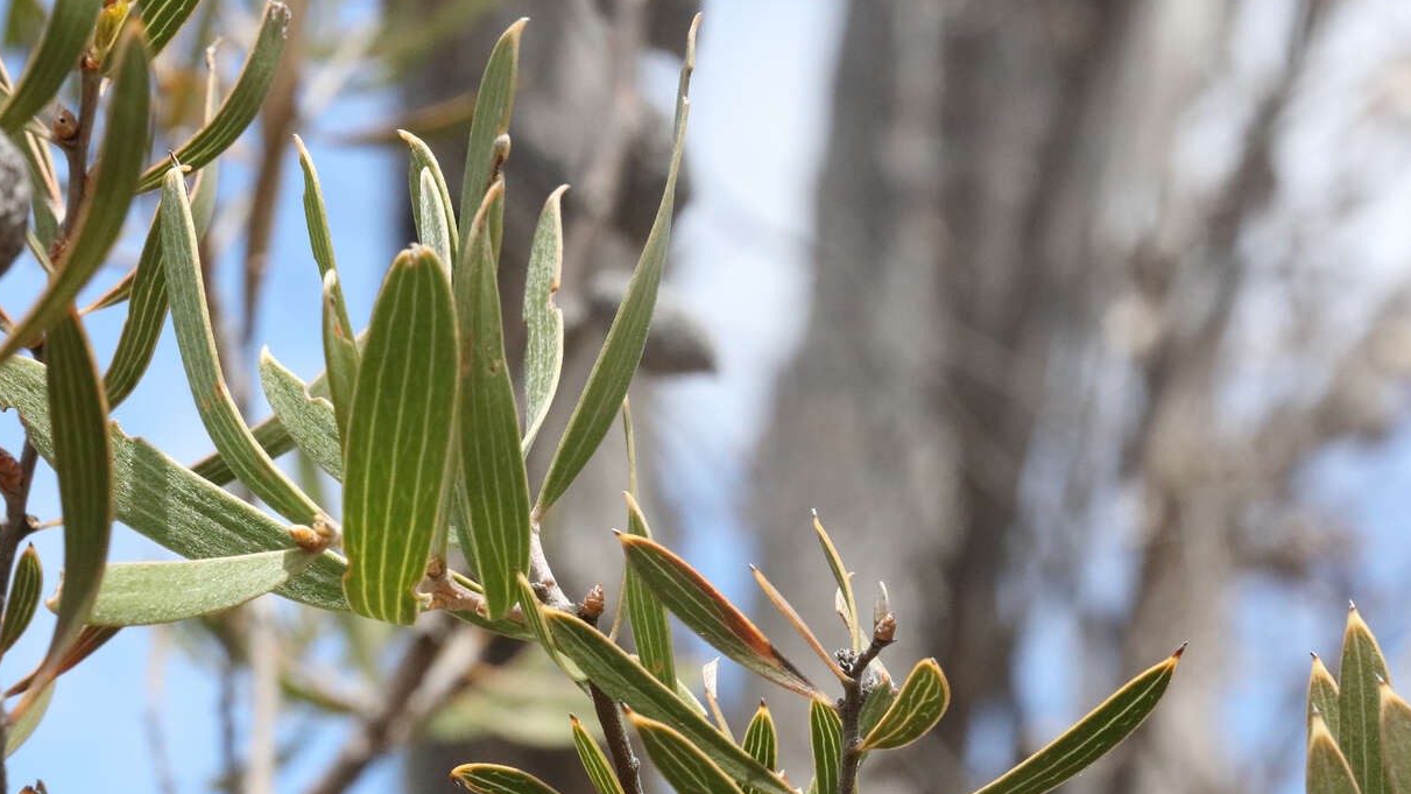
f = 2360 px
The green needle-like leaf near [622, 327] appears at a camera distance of 27.9 cm.
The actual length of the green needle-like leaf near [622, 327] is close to 6.1 cm.
